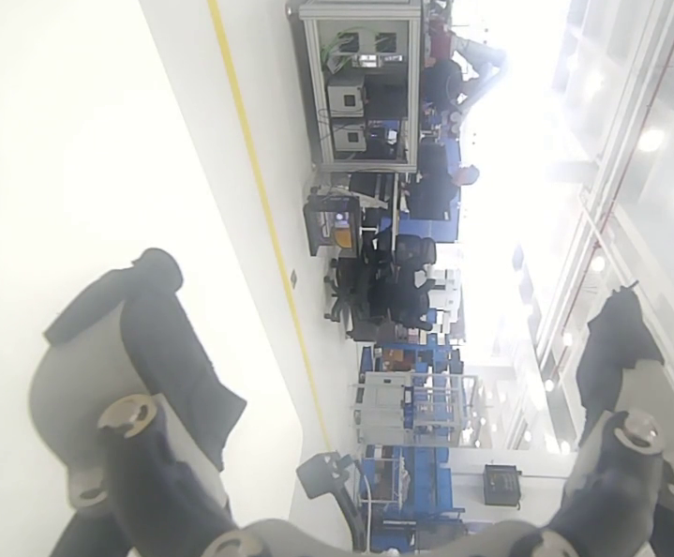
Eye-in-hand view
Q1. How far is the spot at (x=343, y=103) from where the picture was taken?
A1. 3.40 meters

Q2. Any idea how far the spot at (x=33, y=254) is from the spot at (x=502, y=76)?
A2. 3.81 meters

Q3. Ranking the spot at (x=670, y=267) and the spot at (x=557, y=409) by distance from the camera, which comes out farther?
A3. the spot at (x=557, y=409)

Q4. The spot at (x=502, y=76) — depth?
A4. 3.34 meters

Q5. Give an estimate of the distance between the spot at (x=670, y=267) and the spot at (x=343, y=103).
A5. 5.03 meters

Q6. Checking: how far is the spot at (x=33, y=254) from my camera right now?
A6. 0.33 meters

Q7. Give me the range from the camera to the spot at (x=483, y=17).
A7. 6.77 meters

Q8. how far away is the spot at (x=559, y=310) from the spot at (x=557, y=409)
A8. 1.80 meters

